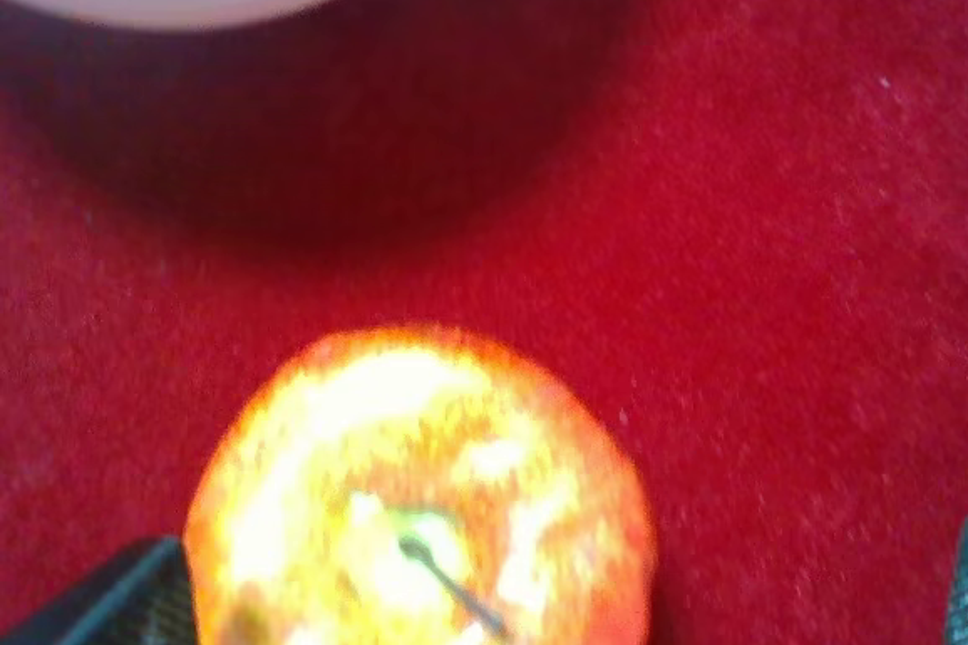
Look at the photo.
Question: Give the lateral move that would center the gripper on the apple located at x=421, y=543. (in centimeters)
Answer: 2.0 centimetres left.

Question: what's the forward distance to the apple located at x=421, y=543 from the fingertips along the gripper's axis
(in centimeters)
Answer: 2.3 centimetres.

